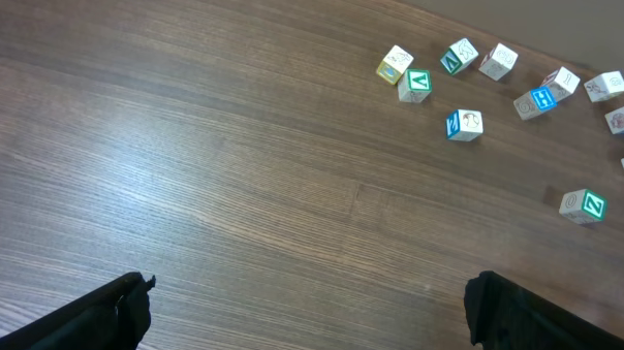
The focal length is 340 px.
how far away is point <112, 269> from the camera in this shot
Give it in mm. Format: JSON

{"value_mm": 334}

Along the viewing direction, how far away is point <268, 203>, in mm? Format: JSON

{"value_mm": 376}

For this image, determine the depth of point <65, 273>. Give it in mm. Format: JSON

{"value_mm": 327}

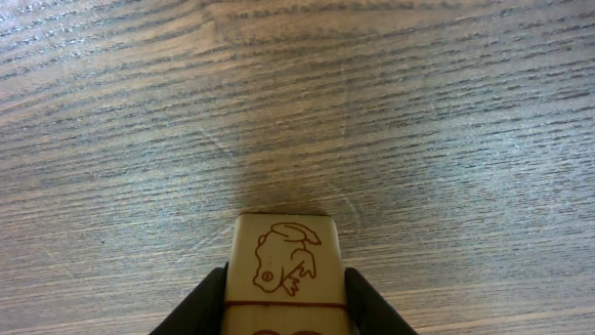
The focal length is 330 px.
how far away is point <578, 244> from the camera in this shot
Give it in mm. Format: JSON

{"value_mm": 113}

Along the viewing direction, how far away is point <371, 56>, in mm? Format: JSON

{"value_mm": 76}

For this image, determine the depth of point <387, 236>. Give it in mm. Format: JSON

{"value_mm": 109}

